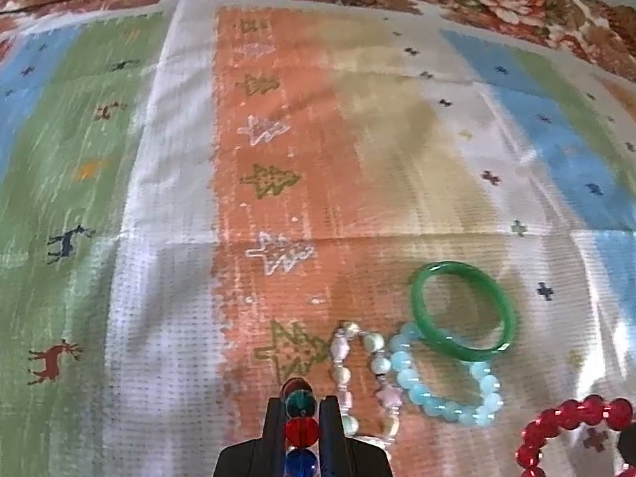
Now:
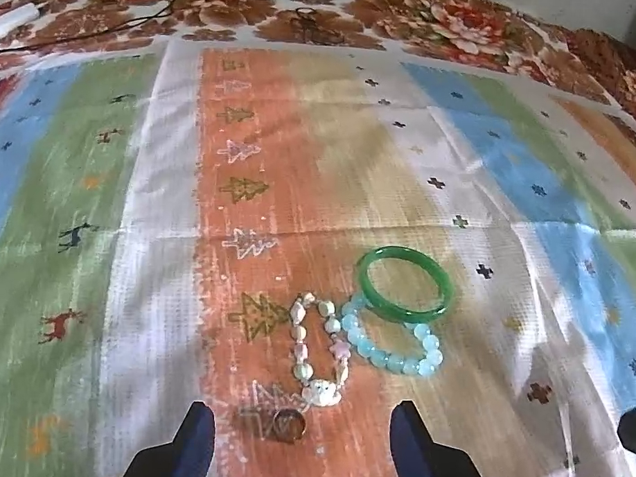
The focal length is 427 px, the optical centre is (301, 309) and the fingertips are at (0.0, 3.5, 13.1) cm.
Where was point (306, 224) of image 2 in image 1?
[346, 229]
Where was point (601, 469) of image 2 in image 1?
out of view
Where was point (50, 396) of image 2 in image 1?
[46, 457]
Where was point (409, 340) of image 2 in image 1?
[466, 381]
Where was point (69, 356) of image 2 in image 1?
[65, 405]
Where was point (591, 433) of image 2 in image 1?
out of view
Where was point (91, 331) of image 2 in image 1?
[90, 373]
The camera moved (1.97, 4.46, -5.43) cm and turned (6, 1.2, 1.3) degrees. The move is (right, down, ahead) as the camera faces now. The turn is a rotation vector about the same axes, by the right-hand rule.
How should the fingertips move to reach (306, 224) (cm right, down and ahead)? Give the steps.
Same point in image 1: (346, 229)
Lens distortion: small
Corrected for the turn = (346, 229) rotated by (-6, -1.2, -1.3) degrees = (335, 274)
Disparity in y = 274 − 224 = 50 px
Pixels from centre = 274 − 309 = -35 px
Depth = (focal length × move down − pixels from centre × move ahead) / disparity = (427 × 4.46 − (-35) × (-5.43)) / 50 = (1904.42 − 190.05) / 50 = 1714.37 / 50 = 34.3 cm
Right of the camera = (x − centre x) × depth / focal length = (306 − 301) × 34.3 / 427 = 0.4 cm
Down from the camera = (y − centre y) × depth / focal length = (224 − 309) × 34.3 / 427 = -6.8 cm
Offset = (right, down, depth) − fingertips = (0.4, -6.8, 34.3) − (0.0, 3.5, 13.1) = (0.4, -10.3, 21.2) cm
Would the fingertips close on that exact spot? no
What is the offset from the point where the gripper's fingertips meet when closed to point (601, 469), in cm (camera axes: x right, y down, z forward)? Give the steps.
Same point in image 1: out of view, so can't triangulate
Depth ≈ 23.3 cm
Right of the camera ≈ 21.4 cm
Down from the camera ≈ 11.4 cm
Offset = (right, down, depth) − fingertips = (21.4, 11.4, 23.3) − (0.0, 3.5, 13.1) = (21.4, 7.9, 10.2) cm
Would the fingertips close on that exact spot? no
